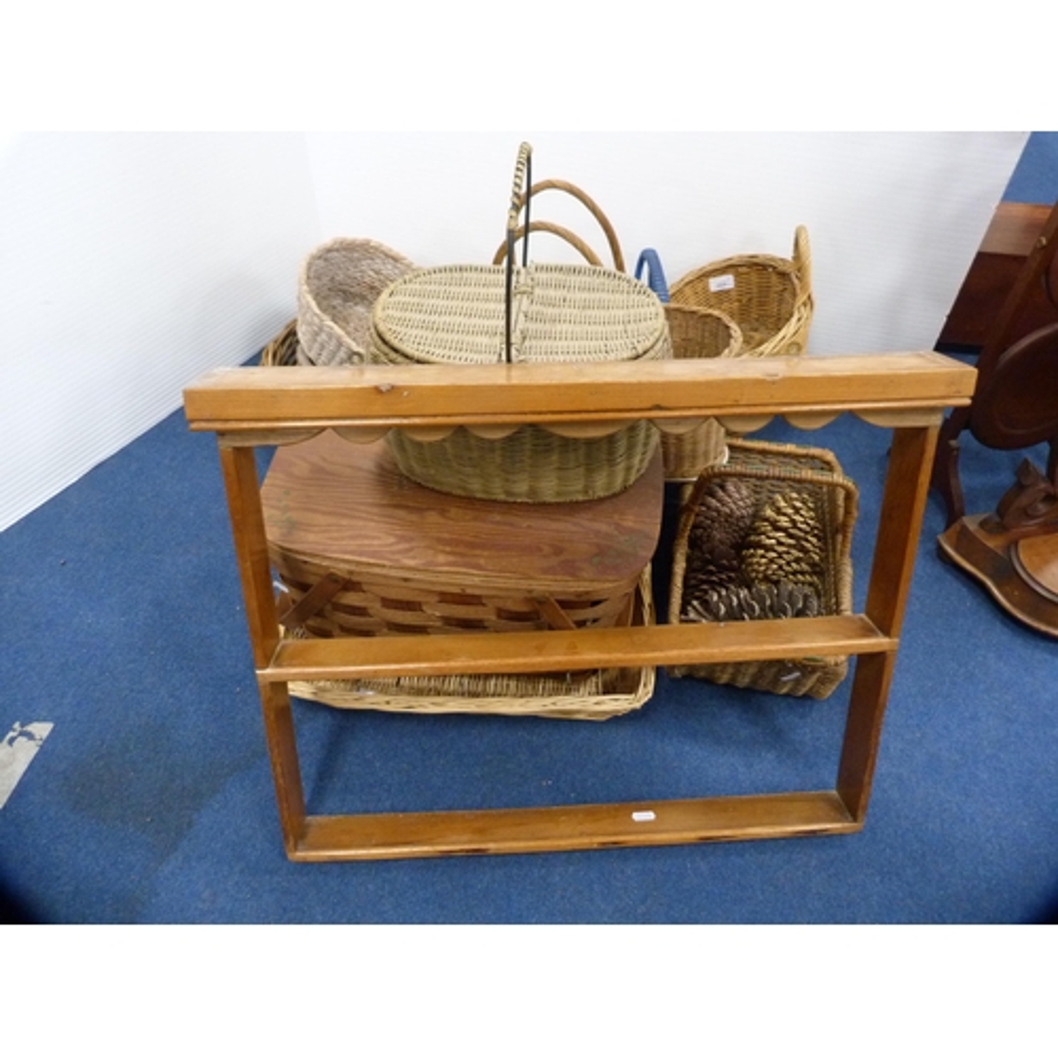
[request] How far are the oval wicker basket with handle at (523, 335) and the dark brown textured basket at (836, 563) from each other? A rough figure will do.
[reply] approx 0.6 m
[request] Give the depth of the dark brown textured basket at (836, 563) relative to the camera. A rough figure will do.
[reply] Somewhere near 1.5 m.
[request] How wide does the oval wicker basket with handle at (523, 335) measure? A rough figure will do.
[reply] Around 0.4 m, I'd say.
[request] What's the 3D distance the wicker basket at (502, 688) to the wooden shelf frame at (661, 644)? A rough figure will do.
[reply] They're about 0.3 m apart.
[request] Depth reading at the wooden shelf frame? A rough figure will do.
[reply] It's roughly 1.2 m from the lens.
